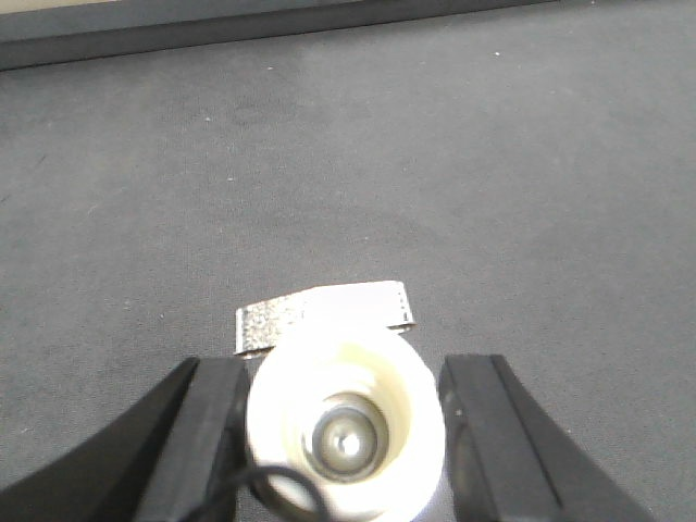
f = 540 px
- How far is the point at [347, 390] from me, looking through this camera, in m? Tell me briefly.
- The point at [347, 390] lies at roughly 0.119 m from the camera.
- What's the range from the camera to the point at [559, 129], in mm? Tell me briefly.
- The estimated depth of the point at [559, 129] from the camera is 655 mm.
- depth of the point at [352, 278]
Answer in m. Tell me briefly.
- From where the picture was taken, the point at [352, 278] is about 0.517 m away.
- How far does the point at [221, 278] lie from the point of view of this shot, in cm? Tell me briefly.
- The depth of the point at [221, 278] is 52.1 cm.
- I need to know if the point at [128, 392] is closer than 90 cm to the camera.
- Yep
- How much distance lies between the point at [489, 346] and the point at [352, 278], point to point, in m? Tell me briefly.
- A string stretched from the point at [489, 346] to the point at [352, 278] would measure 0.138 m.
